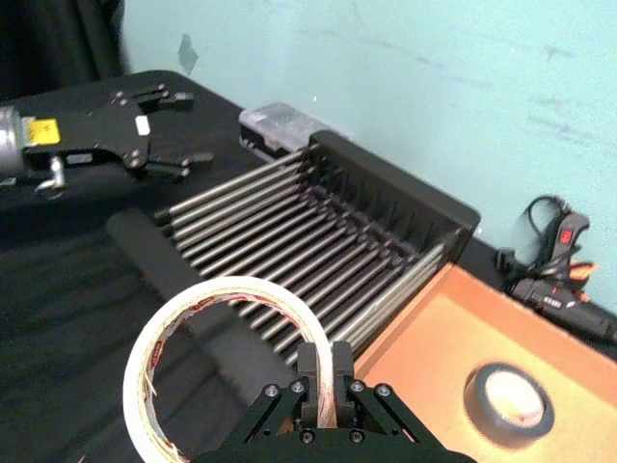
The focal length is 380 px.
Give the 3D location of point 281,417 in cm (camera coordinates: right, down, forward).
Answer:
(-1.1, 6.6, 13.9)

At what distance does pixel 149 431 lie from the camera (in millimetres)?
155

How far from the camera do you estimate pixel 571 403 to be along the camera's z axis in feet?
1.068

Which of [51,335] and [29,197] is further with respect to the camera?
[29,197]

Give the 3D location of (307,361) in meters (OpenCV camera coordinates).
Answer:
(-0.002, 0.053, 0.161)

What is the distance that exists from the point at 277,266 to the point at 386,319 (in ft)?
0.454

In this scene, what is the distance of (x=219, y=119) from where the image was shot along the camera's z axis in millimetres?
664

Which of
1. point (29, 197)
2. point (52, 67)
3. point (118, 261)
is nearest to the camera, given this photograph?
point (118, 261)

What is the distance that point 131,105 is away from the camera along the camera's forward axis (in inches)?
14.30

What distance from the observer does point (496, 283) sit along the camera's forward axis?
0.423 meters

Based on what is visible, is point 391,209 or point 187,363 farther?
point 391,209

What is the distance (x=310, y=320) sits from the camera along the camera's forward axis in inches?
6.95

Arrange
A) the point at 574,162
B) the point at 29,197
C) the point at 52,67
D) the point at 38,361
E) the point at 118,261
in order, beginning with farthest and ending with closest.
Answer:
the point at 52,67, the point at 29,197, the point at 118,261, the point at 574,162, the point at 38,361

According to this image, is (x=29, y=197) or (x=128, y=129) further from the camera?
(x=29, y=197)

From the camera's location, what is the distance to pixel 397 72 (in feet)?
1.492

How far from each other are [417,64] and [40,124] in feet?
1.266

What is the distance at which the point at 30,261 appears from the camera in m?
0.391

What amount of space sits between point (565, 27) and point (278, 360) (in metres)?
0.361

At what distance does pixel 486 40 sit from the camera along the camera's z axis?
37.1 centimetres

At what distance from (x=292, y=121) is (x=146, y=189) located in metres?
0.230

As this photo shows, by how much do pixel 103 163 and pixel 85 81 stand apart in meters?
0.775

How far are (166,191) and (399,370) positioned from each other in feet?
1.187

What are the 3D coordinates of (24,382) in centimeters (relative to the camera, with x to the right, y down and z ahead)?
(-22.9, 11.6, 30.0)
